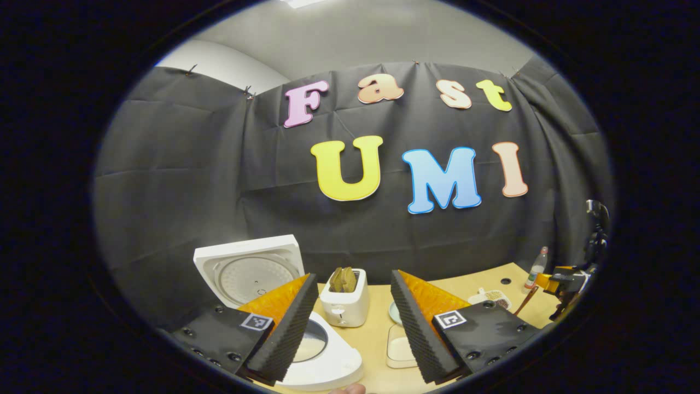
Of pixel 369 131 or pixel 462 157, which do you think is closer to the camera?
pixel 462 157

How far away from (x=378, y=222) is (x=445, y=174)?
39.2cm

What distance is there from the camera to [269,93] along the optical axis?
0.907 m

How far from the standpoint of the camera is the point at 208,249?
0.264 meters

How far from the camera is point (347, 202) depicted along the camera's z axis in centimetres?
81.0

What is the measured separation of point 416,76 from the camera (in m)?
0.682

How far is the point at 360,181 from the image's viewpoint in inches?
31.33

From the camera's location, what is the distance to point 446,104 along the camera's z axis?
0.657 meters

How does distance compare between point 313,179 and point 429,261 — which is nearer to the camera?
point 429,261

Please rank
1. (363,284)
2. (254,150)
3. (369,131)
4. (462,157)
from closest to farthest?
1. (363,284)
2. (462,157)
3. (369,131)
4. (254,150)

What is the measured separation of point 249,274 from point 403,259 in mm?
658

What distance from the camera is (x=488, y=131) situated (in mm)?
604

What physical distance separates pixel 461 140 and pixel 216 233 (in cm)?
132.6

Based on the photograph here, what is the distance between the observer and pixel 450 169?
673mm

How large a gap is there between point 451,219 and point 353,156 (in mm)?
565

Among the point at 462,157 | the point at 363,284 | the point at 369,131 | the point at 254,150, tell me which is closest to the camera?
the point at 363,284

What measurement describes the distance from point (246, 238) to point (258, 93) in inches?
49.56

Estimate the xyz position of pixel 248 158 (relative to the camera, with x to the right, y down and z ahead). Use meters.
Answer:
(-0.640, -0.297, 0.934)

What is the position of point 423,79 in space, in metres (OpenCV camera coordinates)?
(0.394, -0.753, 0.672)

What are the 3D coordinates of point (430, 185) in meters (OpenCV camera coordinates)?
(0.346, -0.077, 0.705)

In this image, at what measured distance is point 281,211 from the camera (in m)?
0.885

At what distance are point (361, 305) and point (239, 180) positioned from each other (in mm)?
996

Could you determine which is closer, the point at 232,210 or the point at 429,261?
the point at 429,261
